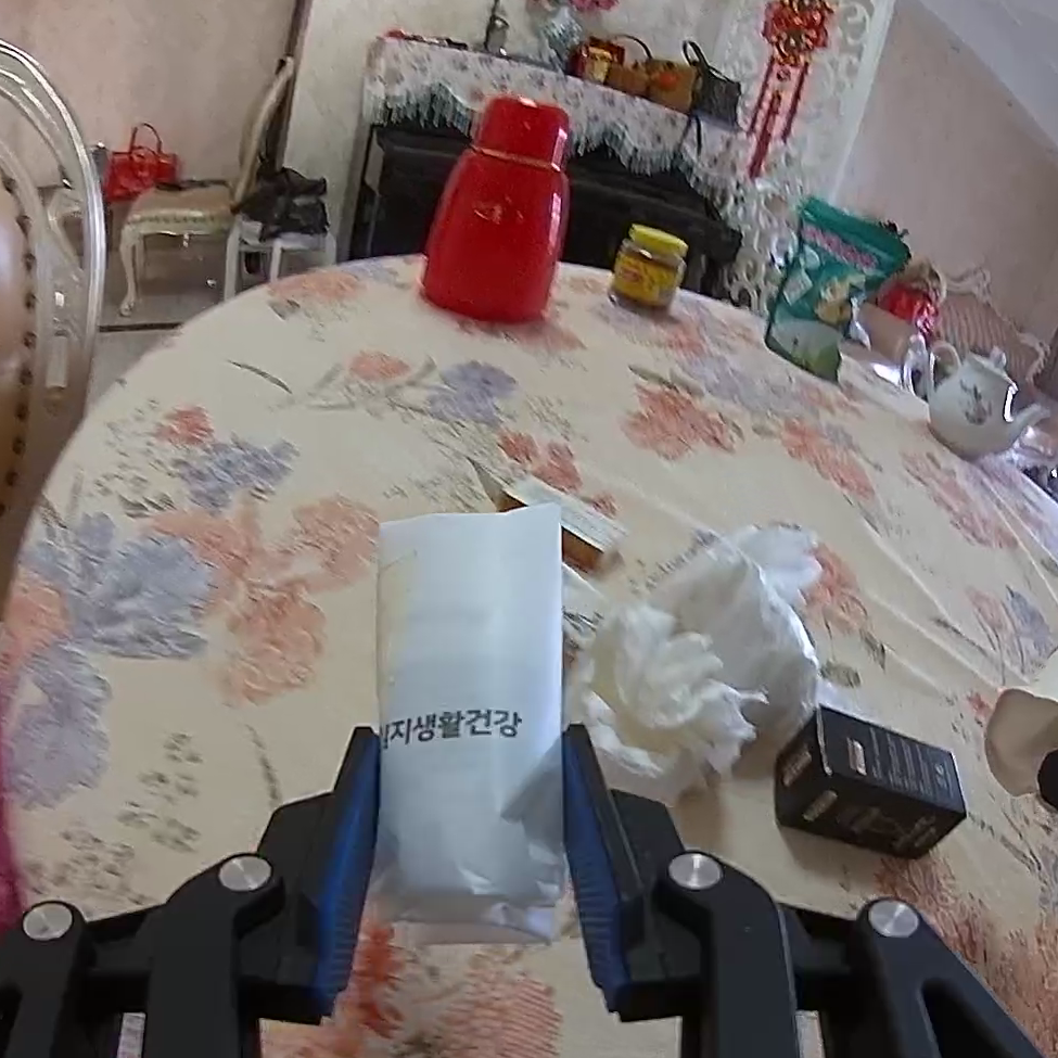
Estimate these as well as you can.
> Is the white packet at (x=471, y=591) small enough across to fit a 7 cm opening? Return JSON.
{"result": true}
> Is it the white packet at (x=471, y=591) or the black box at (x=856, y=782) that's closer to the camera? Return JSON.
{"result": "white packet"}
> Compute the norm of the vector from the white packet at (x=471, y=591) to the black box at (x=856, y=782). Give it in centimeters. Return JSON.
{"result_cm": 20}
